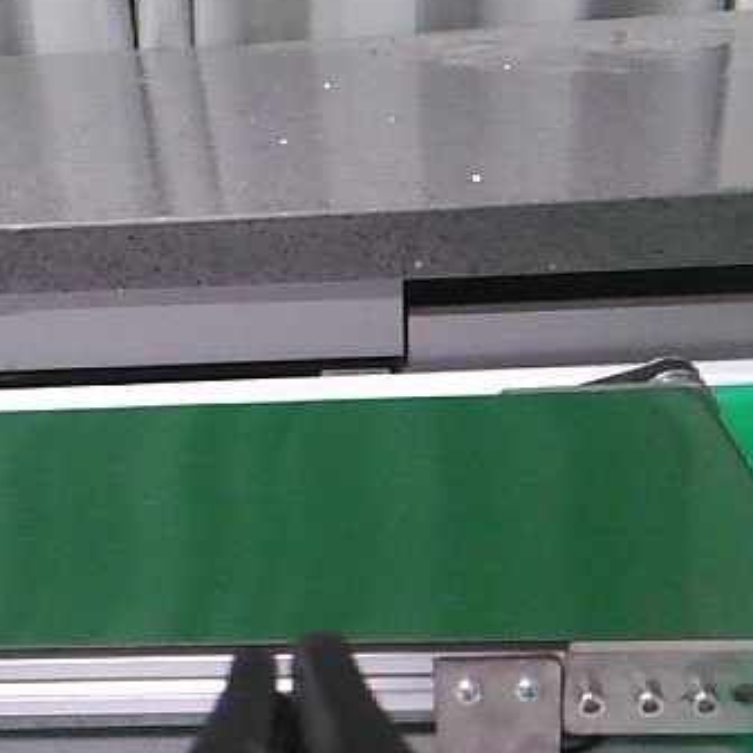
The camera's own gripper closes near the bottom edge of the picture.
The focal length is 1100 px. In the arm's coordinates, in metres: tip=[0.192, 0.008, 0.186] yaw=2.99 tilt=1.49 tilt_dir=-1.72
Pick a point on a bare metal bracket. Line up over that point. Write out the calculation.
Bare metal bracket: at (498, 702)
Where the gripper would land: below the image
Gap right in the image ≈ 0.049 m
Gap up in the image ≈ 0.146 m
Image right, in the arm's axes = (cos(yaw), sin(yaw)) = (cos(2.99), sin(2.99)) = (-0.989, 0.151)
Image up, in the arm's axes = (-sin(yaw), cos(yaw)) = (-0.151, -0.989)
Move = gap right * image right + gap up * image up = 0.049 * (-0.989, 0.151) + 0.146 * (-0.151, -0.989) = (-0.071, -0.137) m
Target = tip + move = (0.192, 0.008) + (-0.071, -0.137) = (0.121, -0.129) m
Distance to move = sqrt((-0.071)^2 + (-0.137)^2) = 0.154 m
Lined up before the move (within 0.02 m)? 0.154 >= 0.02, so no
